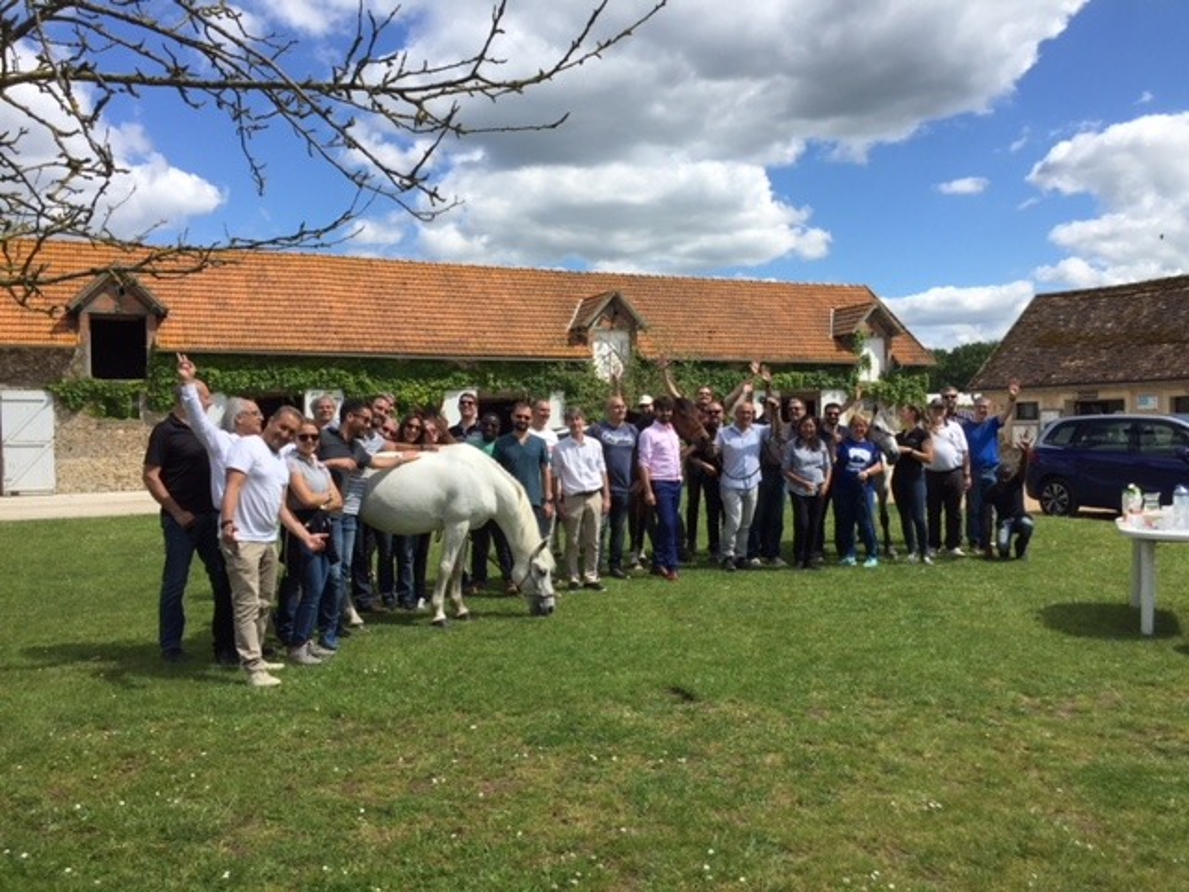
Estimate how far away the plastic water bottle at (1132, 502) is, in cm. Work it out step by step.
Opposite edges: (1131, 483), (1131, 521)
Physical size ≈ 31.2 cm
Size in the image = 521 - 483 = 38 px
Focal length ≈ 910 px
Distance from the camera = focal length × physical size / size in the image = 910 × 31.2 / 38 = 747.2 cm
